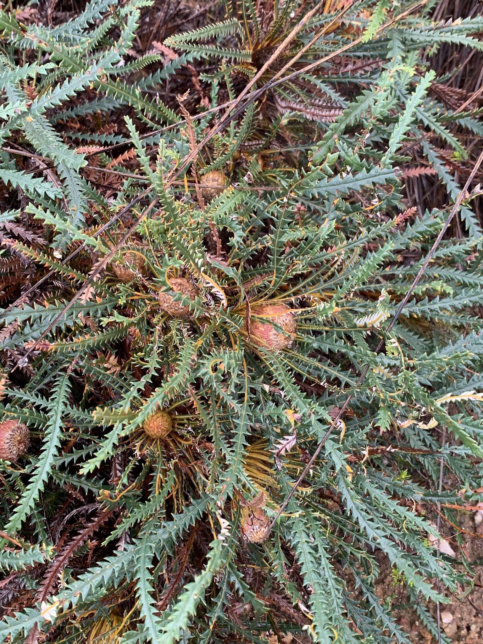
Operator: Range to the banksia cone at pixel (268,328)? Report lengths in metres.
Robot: The banksia cone at pixel (268,328) sits about 0.515 meters away.
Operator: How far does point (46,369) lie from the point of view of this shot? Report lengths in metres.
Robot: The depth is 0.542 meters.
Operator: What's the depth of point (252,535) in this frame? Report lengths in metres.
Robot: Approximately 0.512 meters.
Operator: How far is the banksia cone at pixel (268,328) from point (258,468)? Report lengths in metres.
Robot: It's about 0.128 meters.
